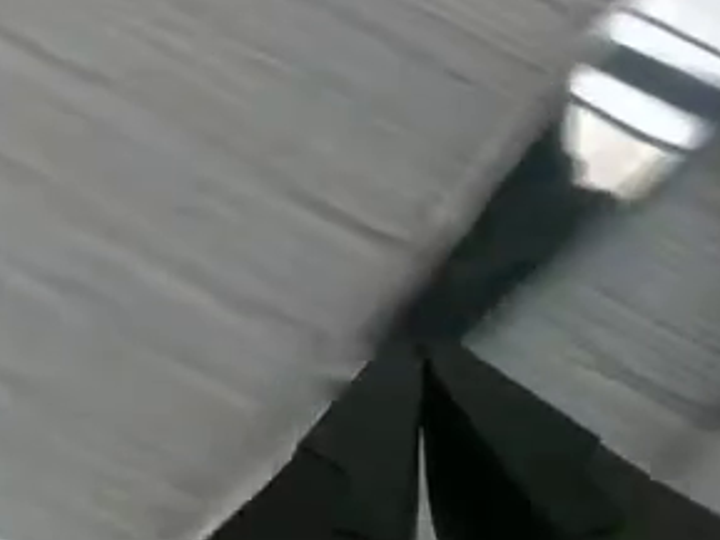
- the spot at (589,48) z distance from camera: 0.118 m.
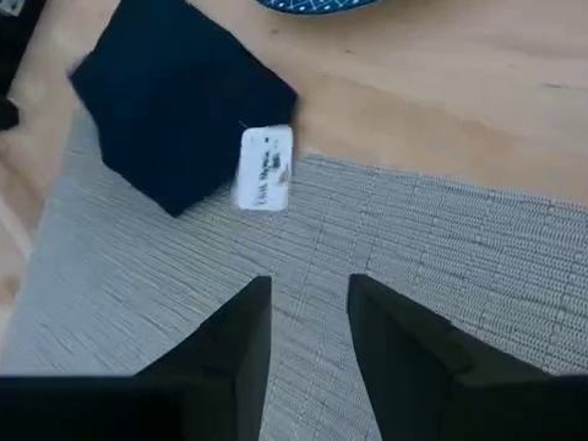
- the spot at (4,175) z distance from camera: 0.445 m.
